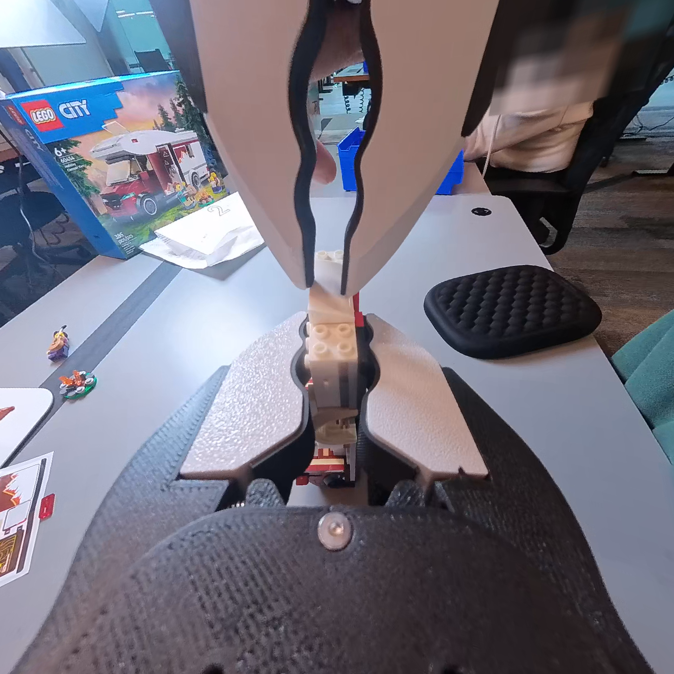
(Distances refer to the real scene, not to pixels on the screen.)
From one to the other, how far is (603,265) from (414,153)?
2214mm

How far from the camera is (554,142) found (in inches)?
32.47

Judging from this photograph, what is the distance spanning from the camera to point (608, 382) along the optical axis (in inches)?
10.76

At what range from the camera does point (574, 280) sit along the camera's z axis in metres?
1.56

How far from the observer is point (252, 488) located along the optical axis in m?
0.06

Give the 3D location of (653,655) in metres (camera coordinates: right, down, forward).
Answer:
(0.176, 0.177, 0.157)

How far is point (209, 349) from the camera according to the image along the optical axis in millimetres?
341

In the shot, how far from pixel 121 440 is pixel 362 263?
0.992 feet

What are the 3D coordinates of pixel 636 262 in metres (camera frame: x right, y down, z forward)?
(1.729, -0.430, 1.630)

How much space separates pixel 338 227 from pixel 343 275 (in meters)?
0.47

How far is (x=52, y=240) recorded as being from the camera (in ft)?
6.22

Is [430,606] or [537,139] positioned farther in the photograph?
[537,139]

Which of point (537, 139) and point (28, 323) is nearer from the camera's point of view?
point (28, 323)

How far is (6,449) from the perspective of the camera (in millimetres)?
265

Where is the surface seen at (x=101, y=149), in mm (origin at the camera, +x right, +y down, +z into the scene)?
(-356, -284, 428)

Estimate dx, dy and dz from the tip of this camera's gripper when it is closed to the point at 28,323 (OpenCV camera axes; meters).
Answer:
(-0.432, -0.009, 0.252)

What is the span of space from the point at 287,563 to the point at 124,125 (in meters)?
0.63

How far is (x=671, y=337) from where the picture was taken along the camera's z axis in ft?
0.76

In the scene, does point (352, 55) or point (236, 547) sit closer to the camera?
point (236, 547)

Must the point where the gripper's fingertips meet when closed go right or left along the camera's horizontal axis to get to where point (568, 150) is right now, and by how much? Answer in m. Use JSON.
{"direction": "right", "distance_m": 0.685}

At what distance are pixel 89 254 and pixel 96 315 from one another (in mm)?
1949

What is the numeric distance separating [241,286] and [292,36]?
0.39m

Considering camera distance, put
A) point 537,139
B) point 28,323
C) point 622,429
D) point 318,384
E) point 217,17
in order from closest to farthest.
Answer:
point 217,17
point 318,384
point 622,429
point 28,323
point 537,139

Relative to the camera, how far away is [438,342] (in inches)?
12.73

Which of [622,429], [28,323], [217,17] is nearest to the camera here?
[217,17]

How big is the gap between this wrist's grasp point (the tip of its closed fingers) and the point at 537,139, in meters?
1.07

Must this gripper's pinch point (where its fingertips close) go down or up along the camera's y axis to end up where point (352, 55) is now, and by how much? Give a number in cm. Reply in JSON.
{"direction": "up", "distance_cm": 9.4}
